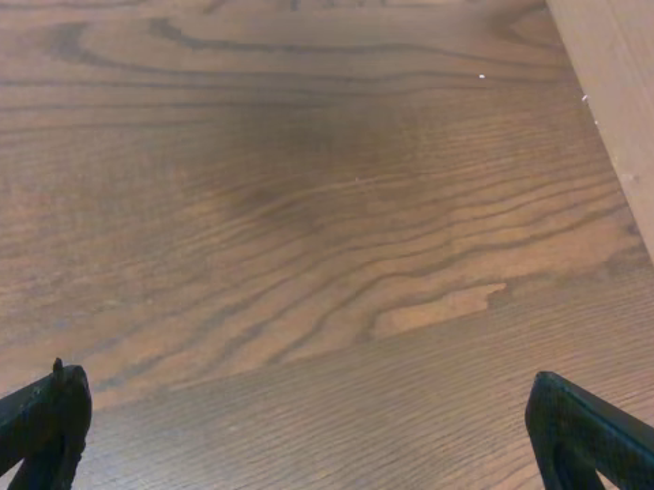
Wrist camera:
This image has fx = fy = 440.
The surface at <94, 283> is at a depth of 29.1 centimetres.
With the surface at <179, 207> set to zero depth, the surface at <536, 26> sits at 13.0 centimetres.
Of the surface at <466, 468> and the surface at <570, 325>, the camera is closer to the surface at <466, 468>.
The surface at <455, 421> sits 32.9 centimetres from the camera.
The distance between the lens and the surface at <365, 234> is 34.7 centimetres.
